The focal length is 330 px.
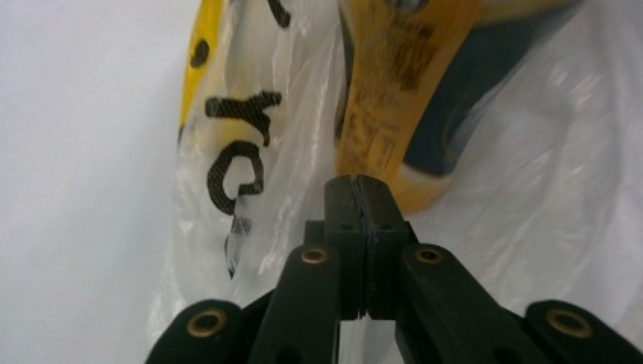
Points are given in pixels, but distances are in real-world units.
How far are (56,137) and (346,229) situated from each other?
194 mm

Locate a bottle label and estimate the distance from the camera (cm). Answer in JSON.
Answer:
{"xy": [402, 99], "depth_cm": 9.0}

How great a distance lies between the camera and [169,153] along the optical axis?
183 mm

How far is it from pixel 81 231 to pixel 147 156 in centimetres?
4.9

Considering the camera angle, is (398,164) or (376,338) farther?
(376,338)

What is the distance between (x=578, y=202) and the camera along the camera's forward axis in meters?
0.17

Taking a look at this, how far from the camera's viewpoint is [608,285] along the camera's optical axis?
0.502 feet

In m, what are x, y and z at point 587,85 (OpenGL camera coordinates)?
(0.164, 0.060, -0.201)

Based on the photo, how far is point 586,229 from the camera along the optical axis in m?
0.16

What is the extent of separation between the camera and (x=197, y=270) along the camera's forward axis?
0.492 feet

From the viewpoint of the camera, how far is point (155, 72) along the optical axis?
0.21m

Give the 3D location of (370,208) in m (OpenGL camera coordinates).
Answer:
(0.013, -0.007, -0.086)

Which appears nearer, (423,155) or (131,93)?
(423,155)

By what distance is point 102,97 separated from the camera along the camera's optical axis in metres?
0.20

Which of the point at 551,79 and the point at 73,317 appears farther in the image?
the point at 551,79

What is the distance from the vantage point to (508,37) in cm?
6.7

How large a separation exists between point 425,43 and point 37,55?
25.7 centimetres
